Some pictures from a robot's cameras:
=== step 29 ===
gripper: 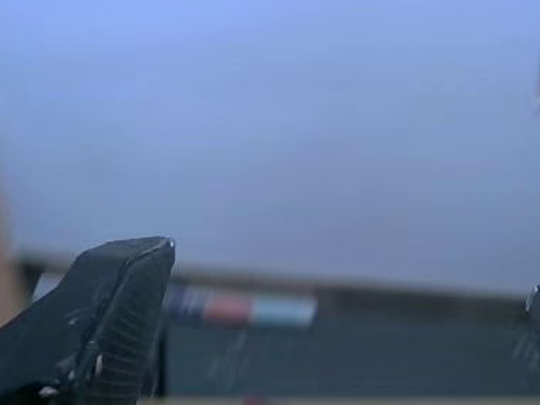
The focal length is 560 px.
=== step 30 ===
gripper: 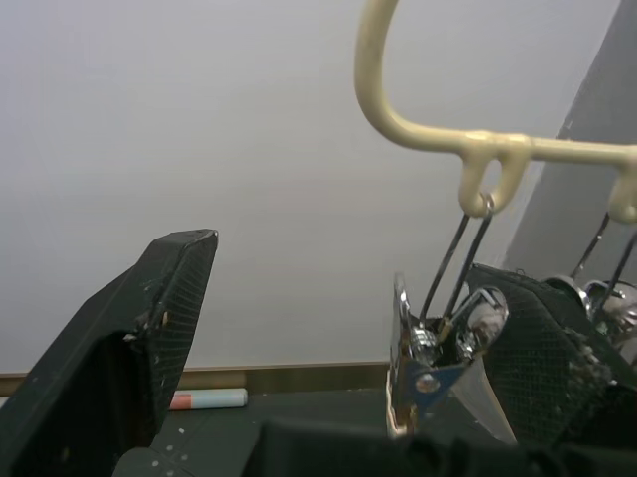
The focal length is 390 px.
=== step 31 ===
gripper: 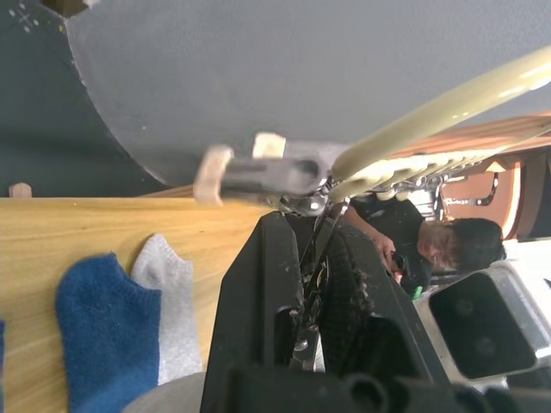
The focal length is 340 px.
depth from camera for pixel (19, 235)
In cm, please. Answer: It's 25.8 centimeters away.
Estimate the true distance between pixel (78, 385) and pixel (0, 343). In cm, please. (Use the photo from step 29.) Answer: Estimated: 1.2 centimeters.
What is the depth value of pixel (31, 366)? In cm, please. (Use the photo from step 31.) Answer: Somewhere near 24.3 centimeters.
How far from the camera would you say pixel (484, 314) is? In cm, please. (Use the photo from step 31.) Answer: 13.5 centimeters, roughly.
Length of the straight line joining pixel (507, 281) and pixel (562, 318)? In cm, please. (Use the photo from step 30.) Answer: Approximately 1.7 centimeters.
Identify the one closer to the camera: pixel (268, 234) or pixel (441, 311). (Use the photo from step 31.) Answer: Looks like pixel (268, 234).
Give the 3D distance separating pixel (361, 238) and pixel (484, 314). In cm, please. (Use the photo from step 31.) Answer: I'd say 9.2 centimeters.
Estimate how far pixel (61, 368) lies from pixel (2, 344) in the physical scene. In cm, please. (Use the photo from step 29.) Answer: Close to 0.9 centimeters.
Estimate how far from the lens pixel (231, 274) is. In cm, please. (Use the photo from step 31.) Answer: Roughly 7.0 centimeters.
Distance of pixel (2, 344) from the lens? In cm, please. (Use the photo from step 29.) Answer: It's roughly 6.6 centimeters from the lens.
